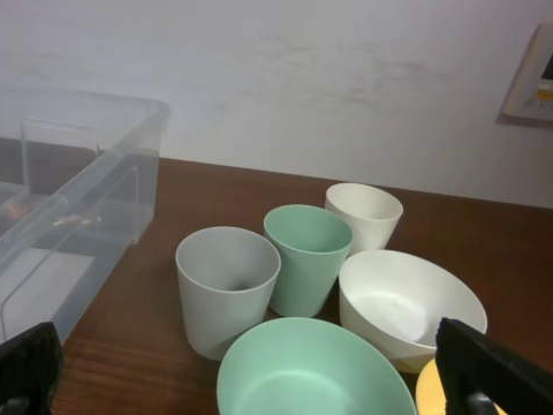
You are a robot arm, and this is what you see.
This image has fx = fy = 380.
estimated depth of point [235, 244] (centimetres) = 30.8
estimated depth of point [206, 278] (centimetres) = 30.8
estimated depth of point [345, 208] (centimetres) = 41.3
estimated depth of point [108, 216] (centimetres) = 31.0
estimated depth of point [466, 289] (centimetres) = 33.7
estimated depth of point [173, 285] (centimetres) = 35.2
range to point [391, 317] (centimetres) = 36.2
